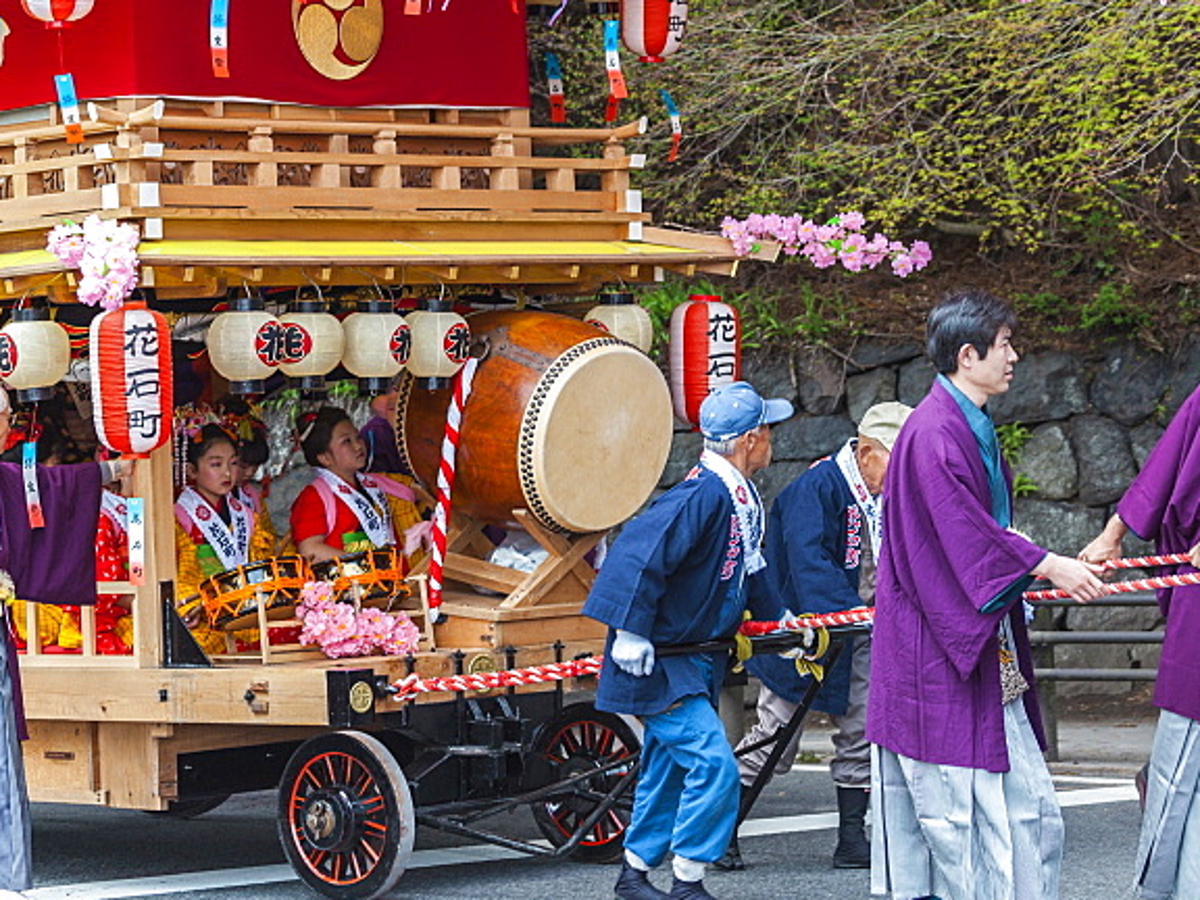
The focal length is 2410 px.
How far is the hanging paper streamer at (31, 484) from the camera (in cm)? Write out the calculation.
Endpoints: (27, 440), (36, 528)
Actual span: about 31.8 cm
Apparent span = sqrt((36 - 27)^2 + (528 - 440)^2) = 88 px
Distance = focal length * actual span / apparent span = 2410 * 31.8 / 88 = 870.9 cm
